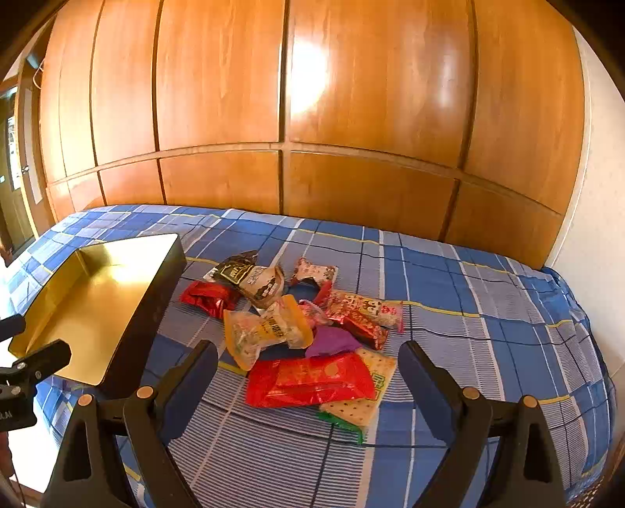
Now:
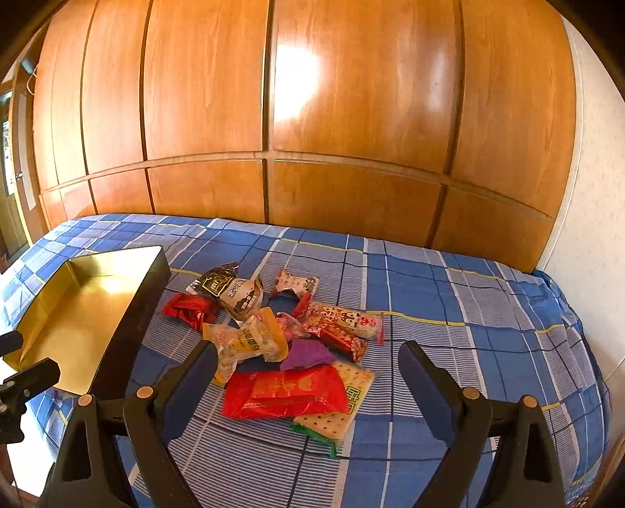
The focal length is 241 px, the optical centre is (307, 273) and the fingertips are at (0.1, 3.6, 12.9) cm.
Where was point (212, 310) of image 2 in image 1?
[232, 298]
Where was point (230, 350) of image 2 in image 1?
[252, 338]
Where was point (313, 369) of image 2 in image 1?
[338, 355]
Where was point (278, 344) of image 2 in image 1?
[302, 331]
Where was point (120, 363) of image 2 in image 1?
[134, 352]
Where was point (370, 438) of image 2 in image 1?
[394, 425]
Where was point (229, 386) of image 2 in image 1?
[252, 374]
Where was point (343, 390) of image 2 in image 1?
[369, 376]
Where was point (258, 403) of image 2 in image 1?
[283, 391]
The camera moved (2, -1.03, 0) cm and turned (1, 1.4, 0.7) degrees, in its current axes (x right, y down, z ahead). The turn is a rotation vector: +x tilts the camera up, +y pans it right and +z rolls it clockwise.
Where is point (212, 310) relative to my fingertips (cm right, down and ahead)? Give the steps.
Match in image 1: (232, 298)
Lens distortion: too large to triangulate
Depth ~ 30.2 cm
Right of the camera ~ -12.7 cm
Down from the camera ~ 5.0 cm
From the fingertips = (right, down, depth) - fingertips = (-12.7, 5.0, 30.2) - (0.1, 3.6, 12.9) = (-12.8, 1.4, 17.3) cm
Is that point where the fingertips would close? no
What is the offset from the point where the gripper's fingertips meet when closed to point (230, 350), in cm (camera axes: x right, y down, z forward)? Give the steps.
Match in image 1: (252, 338)
Lens distortion: too large to triangulate
Depth ~ 23.2 cm
Right of the camera ~ -8.0 cm
Down from the camera ~ 8.0 cm
From the fingertips = (right, down, depth) - fingertips = (-8.0, 8.0, 23.2) - (0.1, 3.6, 12.9) = (-8.1, 4.4, 10.3) cm
Is that point where the fingertips would close? no
